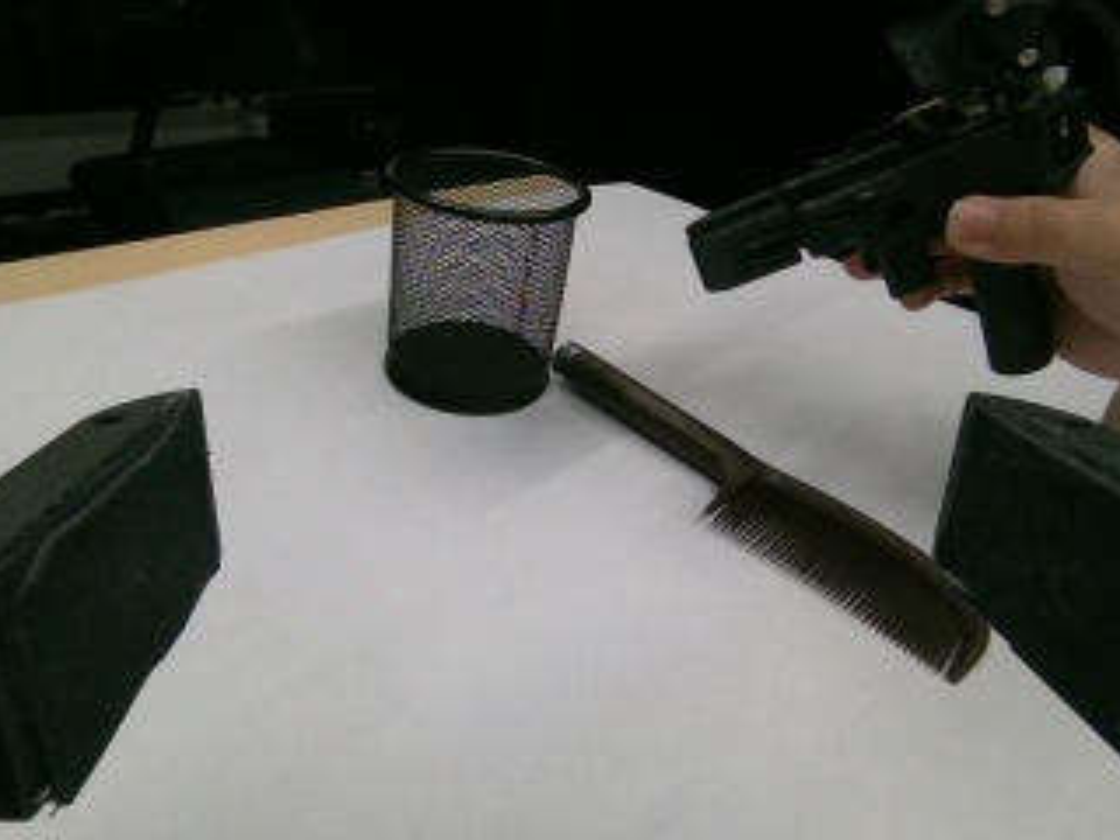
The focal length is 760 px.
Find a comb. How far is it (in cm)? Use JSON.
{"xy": [803, 509], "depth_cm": 32.0}
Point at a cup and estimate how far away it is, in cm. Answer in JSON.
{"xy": [484, 278], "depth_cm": 31.8}
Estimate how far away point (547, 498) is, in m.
0.314
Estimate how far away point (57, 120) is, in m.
1.454
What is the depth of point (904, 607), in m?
0.287
